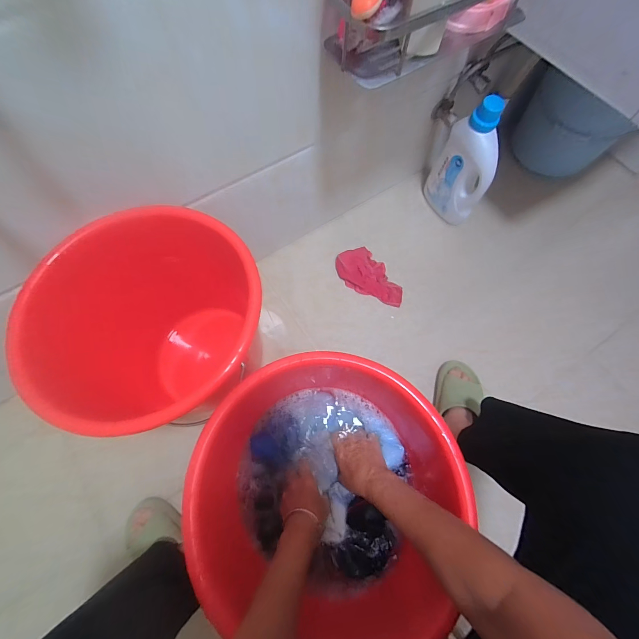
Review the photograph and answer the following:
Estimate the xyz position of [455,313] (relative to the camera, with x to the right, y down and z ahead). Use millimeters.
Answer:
(363, -17, 814)

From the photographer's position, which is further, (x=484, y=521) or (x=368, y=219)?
(x=368, y=219)

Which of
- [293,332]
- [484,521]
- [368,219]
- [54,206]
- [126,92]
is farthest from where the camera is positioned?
[368,219]

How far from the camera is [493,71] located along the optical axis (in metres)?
0.833

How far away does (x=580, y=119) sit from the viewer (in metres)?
0.854

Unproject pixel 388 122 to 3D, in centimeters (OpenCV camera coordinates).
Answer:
(16.1, -46.2, 71.5)

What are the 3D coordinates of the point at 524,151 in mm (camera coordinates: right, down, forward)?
(672, -551, 1000)

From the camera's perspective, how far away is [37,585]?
2.001 ft

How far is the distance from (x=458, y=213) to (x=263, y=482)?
83.0 cm

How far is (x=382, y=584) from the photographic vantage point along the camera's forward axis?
43.2cm

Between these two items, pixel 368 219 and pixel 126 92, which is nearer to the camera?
pixel 126 92

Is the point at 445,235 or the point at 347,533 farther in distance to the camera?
the point at 445,235

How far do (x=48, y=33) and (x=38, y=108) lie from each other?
0.251 feet

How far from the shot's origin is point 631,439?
34.4cm

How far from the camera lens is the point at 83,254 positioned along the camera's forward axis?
1.605ft

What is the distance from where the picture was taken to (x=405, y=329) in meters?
0.806

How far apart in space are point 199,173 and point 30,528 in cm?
81.6

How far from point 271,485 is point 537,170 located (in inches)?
47.93

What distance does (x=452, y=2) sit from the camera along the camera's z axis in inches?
16.05

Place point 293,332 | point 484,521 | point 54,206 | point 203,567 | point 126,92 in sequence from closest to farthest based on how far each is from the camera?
1. point 203,567
2. point 126,92
3. point 54,206
4. point 484,521
5. point 293,332

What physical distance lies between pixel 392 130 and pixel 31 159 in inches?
27.60

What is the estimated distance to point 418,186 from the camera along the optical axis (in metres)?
0.963

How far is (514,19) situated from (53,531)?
1.312 metres
